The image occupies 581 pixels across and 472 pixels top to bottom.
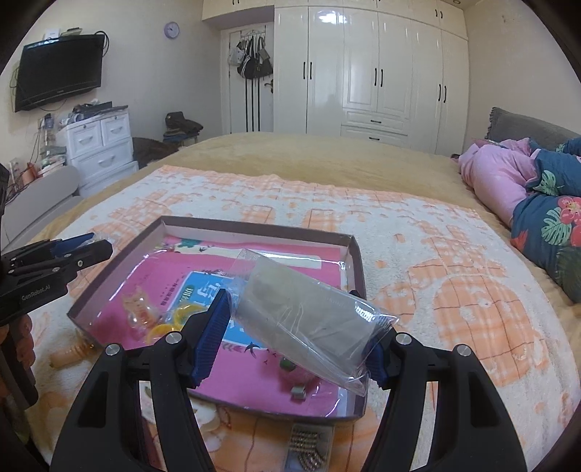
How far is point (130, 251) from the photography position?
258 mm

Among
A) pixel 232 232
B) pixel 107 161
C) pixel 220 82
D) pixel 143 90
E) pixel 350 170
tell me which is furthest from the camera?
pixel 220 82

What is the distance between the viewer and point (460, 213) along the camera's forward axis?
45.4cm

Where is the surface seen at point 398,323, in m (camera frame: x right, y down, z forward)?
(0.117, 0.091, 0.206)

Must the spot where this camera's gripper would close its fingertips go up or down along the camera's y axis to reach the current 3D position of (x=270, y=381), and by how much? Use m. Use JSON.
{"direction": "down", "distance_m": 0.085}

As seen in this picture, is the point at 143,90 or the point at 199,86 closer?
the point at 143,90

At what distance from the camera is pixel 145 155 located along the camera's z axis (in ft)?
4.41

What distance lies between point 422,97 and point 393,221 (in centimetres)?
246.9

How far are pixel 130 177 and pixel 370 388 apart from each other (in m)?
0.91

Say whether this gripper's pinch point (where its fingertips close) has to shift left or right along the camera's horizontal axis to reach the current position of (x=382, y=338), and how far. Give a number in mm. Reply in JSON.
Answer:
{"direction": "right", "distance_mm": 37}

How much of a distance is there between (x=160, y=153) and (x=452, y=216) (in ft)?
5.88

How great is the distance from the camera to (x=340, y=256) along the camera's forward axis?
0.969 ft

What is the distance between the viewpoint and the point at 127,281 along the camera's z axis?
0.24 metres

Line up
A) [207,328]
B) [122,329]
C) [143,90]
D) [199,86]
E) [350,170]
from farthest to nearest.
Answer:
1. [199,86]
2. [143,90]
3. [350,170]
4. [122,329]
5. [207,328]

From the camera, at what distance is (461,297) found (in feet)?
0.74

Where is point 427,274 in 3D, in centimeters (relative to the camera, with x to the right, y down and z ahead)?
(19.4, 5.0, 26.5)

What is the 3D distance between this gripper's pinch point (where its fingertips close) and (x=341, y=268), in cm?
17.0

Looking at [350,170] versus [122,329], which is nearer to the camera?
[122,329]

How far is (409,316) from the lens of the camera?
211mm

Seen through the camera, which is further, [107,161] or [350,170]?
[107,161]

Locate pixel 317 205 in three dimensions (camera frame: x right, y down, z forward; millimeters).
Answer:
(56, -65, 427)

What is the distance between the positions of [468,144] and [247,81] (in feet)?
9.93

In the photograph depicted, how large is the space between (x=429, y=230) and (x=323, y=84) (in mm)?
2386

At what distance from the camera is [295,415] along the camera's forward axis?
0.11m

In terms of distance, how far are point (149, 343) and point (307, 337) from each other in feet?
0.56

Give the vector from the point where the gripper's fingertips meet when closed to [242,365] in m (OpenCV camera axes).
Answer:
(-0.042, 0.077, 0.044)

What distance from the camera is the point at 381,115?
2.06 m
